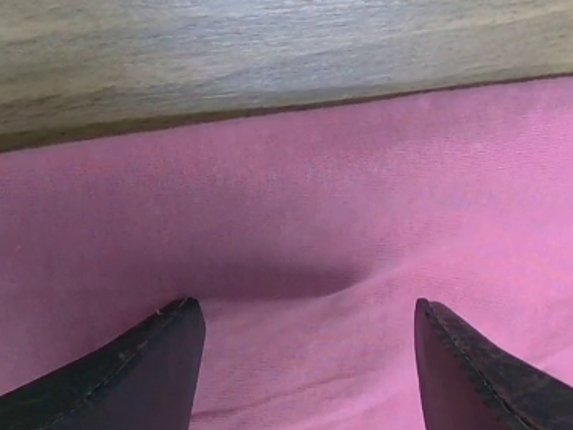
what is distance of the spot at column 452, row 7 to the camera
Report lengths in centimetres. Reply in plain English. The camera is separated from the spot at column 452, row 7 by 16.0 centimetres.
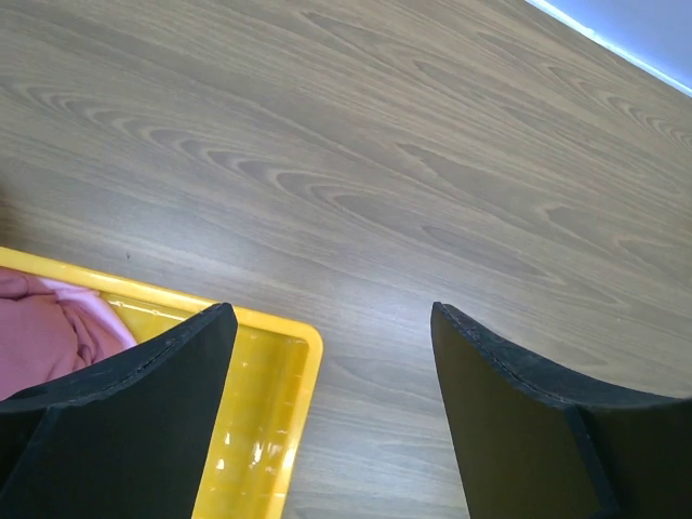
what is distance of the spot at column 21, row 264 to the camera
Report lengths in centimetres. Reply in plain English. The camera is separated from the spot at column 21, row 264 by 27.2 centimetres.
